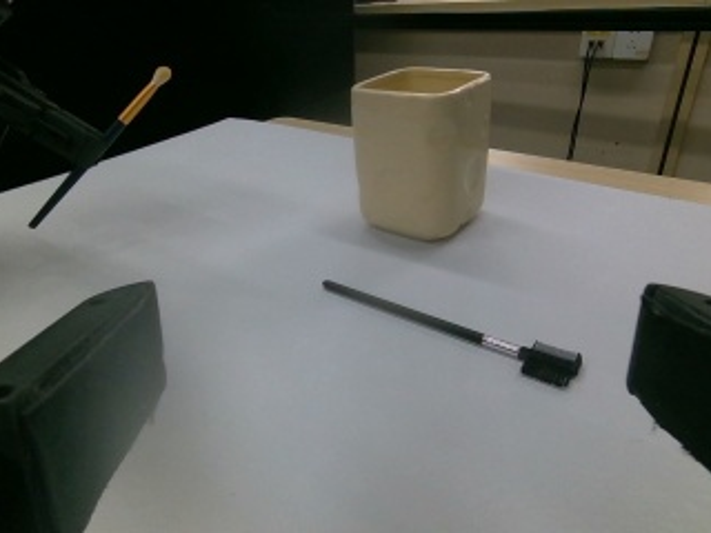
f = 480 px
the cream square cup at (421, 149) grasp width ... 0.098m.
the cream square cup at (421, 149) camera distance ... 0.322m.
